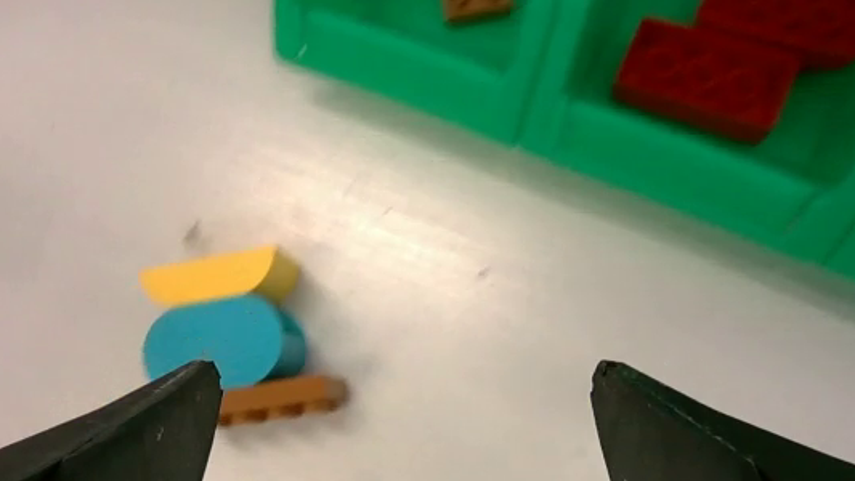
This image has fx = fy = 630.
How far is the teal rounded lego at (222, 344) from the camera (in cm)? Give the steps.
Actual size ~ 6.8 cm
Edges: (143, 357), (303, 331)
Size in pixels = sqrt((303 - 143)**2 + (357 - 331)**2) = 162 px
Distance = focal length * actual size / size in pixels = 630 * 6.8 / 162 = 26.4 cm
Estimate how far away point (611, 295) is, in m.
0.267
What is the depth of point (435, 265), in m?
0.283
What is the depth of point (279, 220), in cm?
30.1
